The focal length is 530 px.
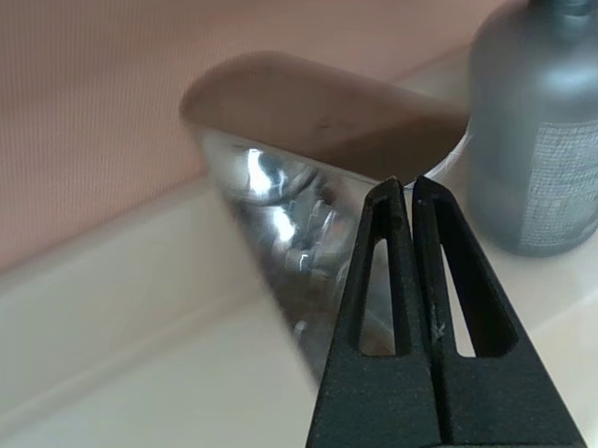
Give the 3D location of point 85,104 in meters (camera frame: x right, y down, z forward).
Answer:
(-0.098, -0.056, 0.257)

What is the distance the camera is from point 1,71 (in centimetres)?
23.4

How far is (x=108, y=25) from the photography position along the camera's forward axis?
0.238 m

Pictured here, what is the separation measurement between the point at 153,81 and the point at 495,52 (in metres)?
0.160

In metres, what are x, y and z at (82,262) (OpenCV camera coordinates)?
(-0.117, 0.021, 0.301)

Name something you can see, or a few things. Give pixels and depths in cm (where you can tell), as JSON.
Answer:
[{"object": "grey pump bottle", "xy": [559, 115], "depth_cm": 18.5}, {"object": "chrome faucet", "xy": [295, 157]}]

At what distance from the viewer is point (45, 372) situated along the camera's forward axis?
1.092 feet

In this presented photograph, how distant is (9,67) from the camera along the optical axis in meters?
0.235

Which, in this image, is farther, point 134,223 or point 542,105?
point 134,223

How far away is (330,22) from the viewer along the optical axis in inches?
10.96

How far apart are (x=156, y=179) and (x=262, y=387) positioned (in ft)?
0.440

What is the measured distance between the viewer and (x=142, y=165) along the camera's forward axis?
0.952 ft

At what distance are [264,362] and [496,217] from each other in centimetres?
16.3

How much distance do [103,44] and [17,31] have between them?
3.2 centimetres

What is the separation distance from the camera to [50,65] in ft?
0.788

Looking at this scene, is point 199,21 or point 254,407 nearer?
point 199,21

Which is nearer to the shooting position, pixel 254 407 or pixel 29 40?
pixel 29 40

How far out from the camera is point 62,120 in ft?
0.846
